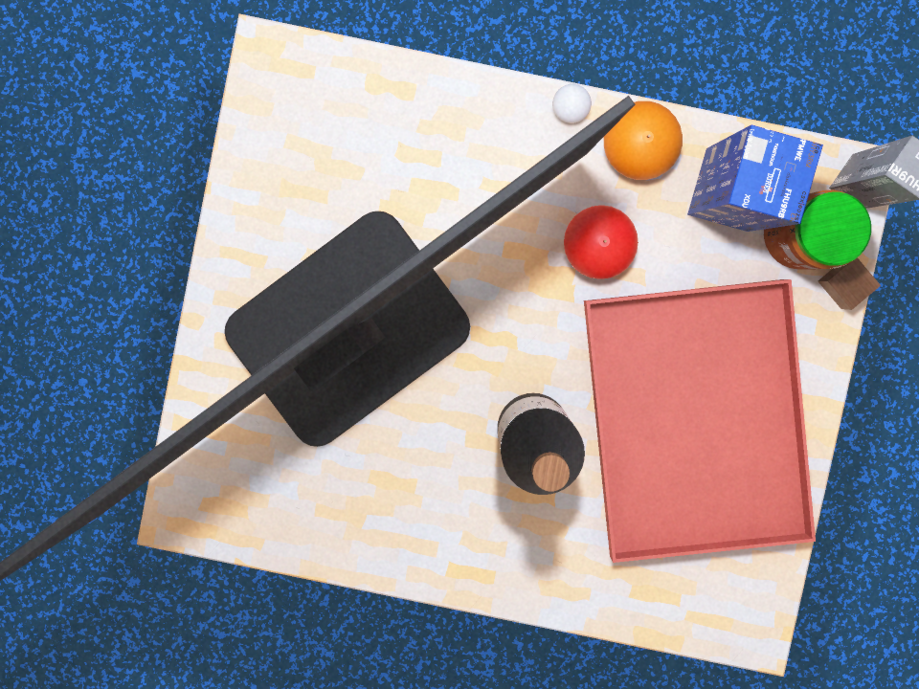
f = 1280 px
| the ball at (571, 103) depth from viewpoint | 1.29 m |
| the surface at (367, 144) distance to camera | 1.33 m |
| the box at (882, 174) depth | 1.16 m |
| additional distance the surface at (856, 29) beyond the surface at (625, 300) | 0.83 m |
